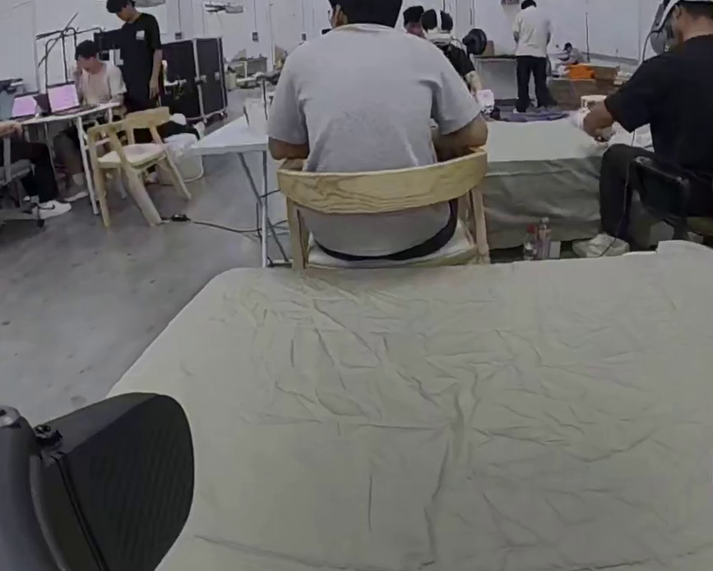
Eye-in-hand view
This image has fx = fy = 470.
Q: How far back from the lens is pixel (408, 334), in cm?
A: 85.5 centimeters
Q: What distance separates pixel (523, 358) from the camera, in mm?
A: 741 millimeters
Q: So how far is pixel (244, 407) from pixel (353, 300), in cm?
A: 34.5 centimeters
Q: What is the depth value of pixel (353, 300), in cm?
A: 97.7 centimeters
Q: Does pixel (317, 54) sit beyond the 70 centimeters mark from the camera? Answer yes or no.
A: Yes
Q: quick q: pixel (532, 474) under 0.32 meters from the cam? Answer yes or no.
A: No
